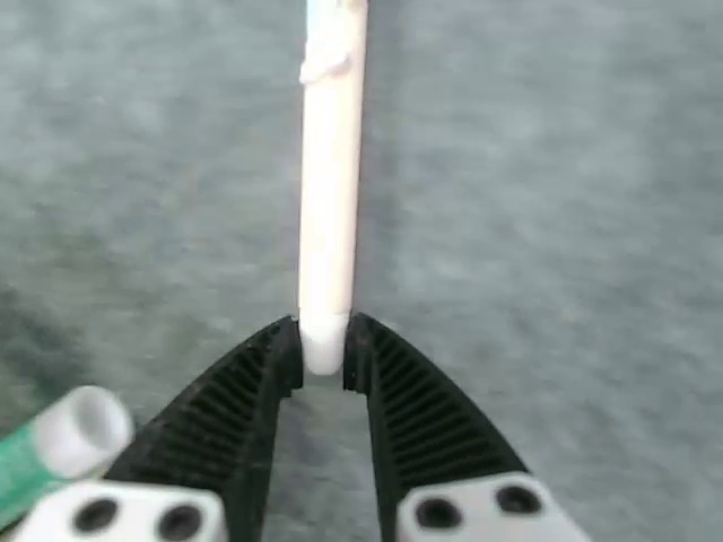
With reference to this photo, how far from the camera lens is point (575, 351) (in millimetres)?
139

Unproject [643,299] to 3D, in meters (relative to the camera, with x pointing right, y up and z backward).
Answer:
(0.075, -0.009, -0.136)

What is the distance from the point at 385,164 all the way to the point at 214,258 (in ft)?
0.157

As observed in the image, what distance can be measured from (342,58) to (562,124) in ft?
0.179

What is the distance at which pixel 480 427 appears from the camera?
0.300 feet

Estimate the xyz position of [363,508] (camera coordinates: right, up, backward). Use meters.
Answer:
(0.002, -0.071, -0.150)

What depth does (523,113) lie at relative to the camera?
121 mm

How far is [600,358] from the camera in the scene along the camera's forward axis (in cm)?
14.0

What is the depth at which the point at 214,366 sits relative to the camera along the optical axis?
10.8 centimetres

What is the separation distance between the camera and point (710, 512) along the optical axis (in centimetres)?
15.7

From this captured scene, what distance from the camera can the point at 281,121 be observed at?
4.68 inches

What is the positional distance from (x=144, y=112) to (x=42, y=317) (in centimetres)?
5.8

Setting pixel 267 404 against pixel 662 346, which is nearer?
pixel 267 404

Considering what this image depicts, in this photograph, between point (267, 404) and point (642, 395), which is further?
point (642, 395)

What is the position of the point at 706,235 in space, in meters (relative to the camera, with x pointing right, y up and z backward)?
(0.089, 0.008, -0.131)

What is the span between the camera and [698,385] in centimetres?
14.4

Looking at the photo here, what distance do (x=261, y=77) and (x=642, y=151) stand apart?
0.092m

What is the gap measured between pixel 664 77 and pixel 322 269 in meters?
0.091

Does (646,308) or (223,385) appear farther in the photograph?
(646,308)

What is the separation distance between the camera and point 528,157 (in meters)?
0.124

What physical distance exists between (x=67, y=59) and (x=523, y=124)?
0.340ft
